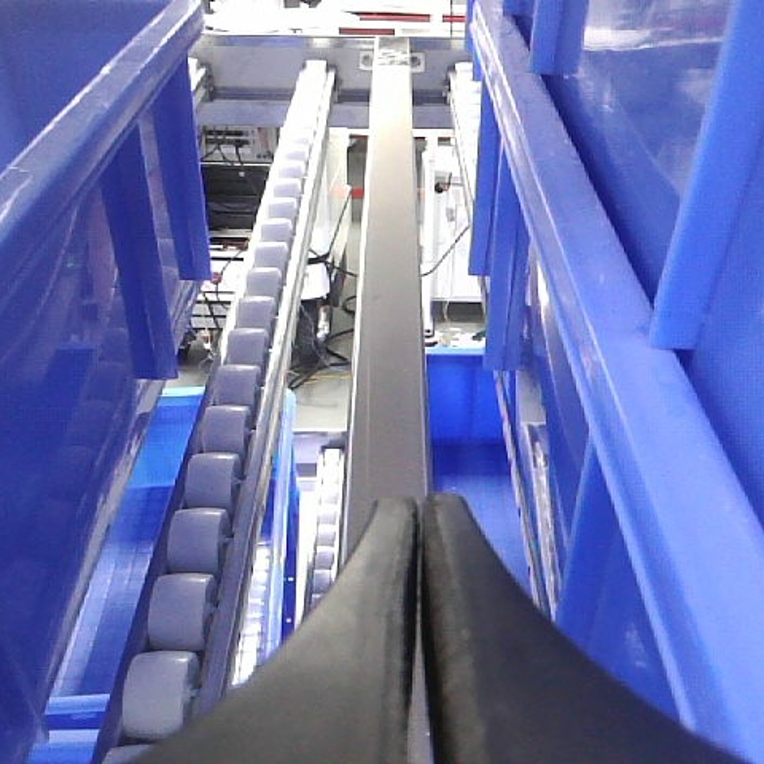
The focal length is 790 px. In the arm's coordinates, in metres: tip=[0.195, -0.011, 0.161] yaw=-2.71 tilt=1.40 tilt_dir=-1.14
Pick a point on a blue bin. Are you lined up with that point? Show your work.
Blue bin: pixel (43, 430)
Where the gripper would land if it went straight down: (416, 554)
Gap right in the image ~ -0.123 m
Gap up in the image ~ 0.130 m
Image right, in the arm's axes = (cos(yaw), sin(yaw)) = (cos(-2.71), sin(-2.71)) = (-0.908, -0.418)
Image up, in the arm's axes = (-sin(yaw), cos(yaw)) = (0.418, -0.908)
Move = gap right * image right + gap up * image up = -0.123 * (-0.908, -0.418) + 0.130 * (0.418, -0.908) = (0.166, -0.067) m
New position = tip + move = (0.195, -0.011) + (0.166, -0.067) = (0.361, -0.078) m
Distance to move = sqrt(0.166**2 + (-0.067)**2) = 0.179 m
Lined up (within 0.02 m)? 0.179 >= 0.02, so no
